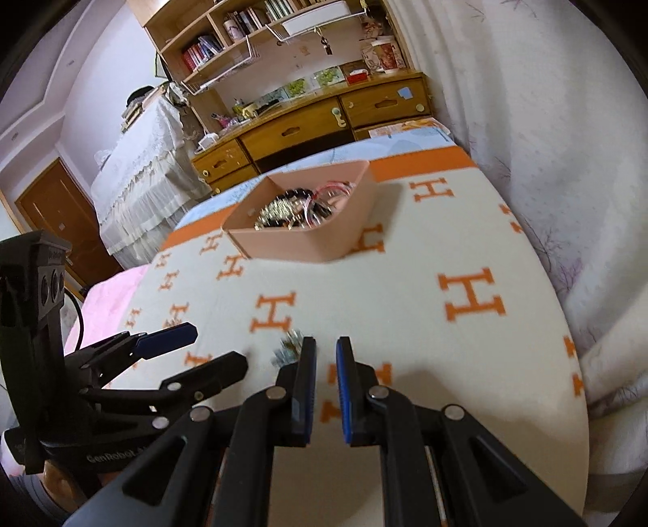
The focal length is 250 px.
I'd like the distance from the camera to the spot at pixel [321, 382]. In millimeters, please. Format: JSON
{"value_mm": 167}
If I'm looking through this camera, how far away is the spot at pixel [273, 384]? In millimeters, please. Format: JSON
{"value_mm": 180}
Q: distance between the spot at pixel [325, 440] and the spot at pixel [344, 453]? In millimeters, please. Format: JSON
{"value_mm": 16}
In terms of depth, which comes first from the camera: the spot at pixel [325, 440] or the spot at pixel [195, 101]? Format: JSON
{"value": "spot at pixel [325, 440]"}
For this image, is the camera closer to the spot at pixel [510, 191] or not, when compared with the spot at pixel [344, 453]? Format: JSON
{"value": false}
